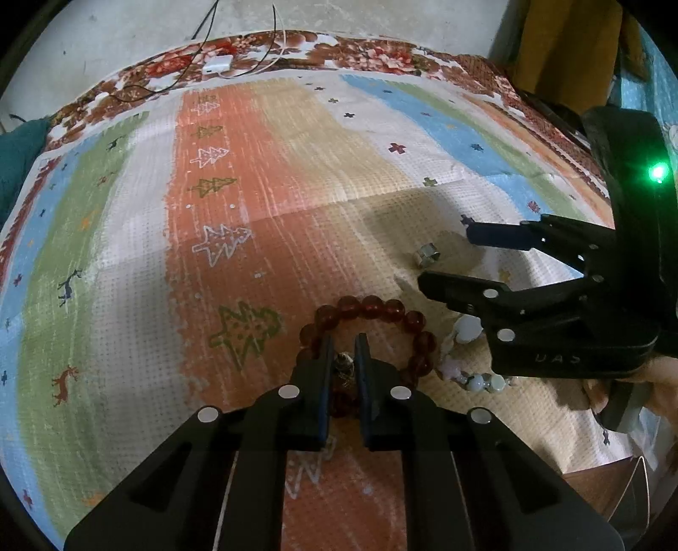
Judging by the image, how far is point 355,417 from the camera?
11.3 centimetres

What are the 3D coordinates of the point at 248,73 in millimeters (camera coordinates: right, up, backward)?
(-202, 440, -400)

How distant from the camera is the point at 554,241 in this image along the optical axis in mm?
128

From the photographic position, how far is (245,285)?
14.5 centimetres

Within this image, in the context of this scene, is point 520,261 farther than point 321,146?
No

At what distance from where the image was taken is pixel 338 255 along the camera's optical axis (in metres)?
0.166

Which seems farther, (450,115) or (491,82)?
(491,82)

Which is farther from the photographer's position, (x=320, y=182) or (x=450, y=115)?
(x=450, y=115)

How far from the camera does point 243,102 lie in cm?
30.2

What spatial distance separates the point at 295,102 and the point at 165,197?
24.9cm

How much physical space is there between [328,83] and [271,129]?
0.794 feet

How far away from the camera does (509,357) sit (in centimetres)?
8.1

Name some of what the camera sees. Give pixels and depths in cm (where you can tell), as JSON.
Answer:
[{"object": "silver ring", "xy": [427, 255]}, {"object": "striped mat", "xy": [254, 191], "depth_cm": 19.2}, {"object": "dark red bead bracelet", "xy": [373, 307]}]

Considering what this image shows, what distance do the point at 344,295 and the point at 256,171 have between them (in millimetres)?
142

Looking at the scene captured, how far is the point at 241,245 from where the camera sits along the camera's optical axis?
0.161 meters

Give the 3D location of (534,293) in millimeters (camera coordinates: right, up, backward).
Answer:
(86, -6, -95)

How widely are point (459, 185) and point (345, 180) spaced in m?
0.118

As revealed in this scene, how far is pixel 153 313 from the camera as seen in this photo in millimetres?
125
